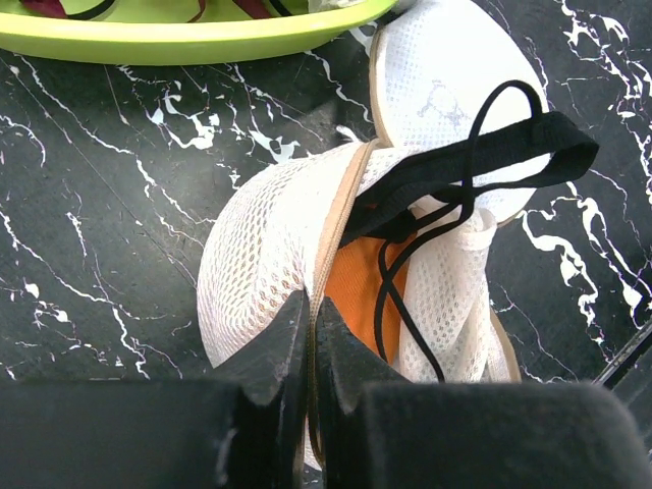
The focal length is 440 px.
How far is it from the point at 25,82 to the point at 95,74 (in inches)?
1.49

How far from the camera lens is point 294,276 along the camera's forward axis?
146 mm

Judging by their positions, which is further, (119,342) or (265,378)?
(119,342)

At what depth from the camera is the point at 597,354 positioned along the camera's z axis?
33.3cm

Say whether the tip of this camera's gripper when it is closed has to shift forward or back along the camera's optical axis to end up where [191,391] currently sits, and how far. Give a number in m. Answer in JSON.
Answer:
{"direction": "back", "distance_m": 0.116}

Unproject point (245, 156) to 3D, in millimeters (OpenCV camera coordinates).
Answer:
(-51, -56, 278)

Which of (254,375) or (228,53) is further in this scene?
(228,53)

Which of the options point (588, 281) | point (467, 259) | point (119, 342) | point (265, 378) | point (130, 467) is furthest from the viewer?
point (588, 281)

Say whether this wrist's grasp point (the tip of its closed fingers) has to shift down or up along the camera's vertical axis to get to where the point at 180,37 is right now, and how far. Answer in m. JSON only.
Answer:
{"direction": "up", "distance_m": 0.112}

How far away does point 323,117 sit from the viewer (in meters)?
0.291

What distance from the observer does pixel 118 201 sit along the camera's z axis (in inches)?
10.19

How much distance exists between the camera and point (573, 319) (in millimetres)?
329

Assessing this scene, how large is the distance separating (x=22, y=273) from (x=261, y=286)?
17.5 cm

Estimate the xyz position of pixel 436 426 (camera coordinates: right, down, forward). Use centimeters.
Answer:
(0.8, 1.3, 3.1)

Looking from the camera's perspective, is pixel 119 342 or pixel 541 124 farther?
pixel 119 342

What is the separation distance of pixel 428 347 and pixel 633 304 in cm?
21.3

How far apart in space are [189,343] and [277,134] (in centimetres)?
14.1

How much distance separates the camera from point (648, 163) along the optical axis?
352mm

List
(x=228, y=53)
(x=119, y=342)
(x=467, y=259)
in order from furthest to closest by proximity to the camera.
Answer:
1. (x=119, y=342)
2. (x=228, y=53)
3. (x=467, y=259)

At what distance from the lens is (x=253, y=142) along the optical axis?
279 mm

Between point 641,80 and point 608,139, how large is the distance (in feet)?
0.197

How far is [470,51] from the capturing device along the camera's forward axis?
288mm

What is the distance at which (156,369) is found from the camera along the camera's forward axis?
25.9 cm

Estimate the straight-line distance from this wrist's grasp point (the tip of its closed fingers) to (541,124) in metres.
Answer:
0.107

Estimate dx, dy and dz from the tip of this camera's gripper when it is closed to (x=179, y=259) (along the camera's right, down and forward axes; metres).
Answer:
(-0.084, -0.011, 0.116)

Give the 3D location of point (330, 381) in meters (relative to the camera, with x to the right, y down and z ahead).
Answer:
(0.001, 0.024, 0.076)

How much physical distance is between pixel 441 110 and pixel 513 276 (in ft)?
0.430
